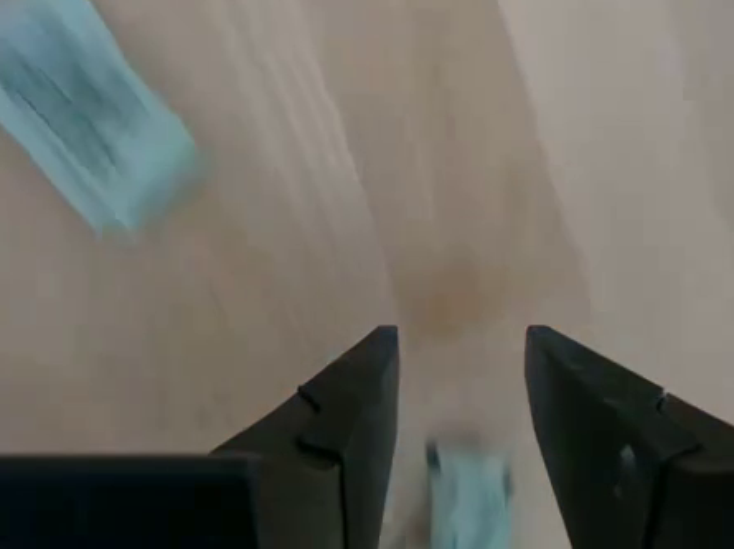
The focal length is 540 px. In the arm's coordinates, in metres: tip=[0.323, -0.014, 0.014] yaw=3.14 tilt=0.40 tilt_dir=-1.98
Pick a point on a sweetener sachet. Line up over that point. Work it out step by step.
Sweetener sachet: pixel (467, 485)
Spot straight below the gripper: (435, 330)
Gap right in the picture ≈ 0.008 m
Gap up in the picture ≈ -0.038 m
Picture right, in the arm's axes = (cos(yaw), sin(yaw)) = (cos(3.14), sin(3.14)) = (-1.000, 0.002)
Picture up, in the arm's axes = (-sin(yaw), cos(yaw)) = (-0.002, -1.000)
Move = gap right * picture right + gap up * picture up = 0.008 * (-1.000, 0.002) + (-0.038) * (-0.002, -1.000) = (-0.008, 0.038) m
New position = tip + move = (0.323, -0.014) + (-0.008, 0.038) = (0.315, 0.024) m
Distance to move = sqrt((-0.008)^2 + 0.038^2) = 0.039 m
Lined up before the move (within 0.02 m)? 0.039 >= 0.02, so no
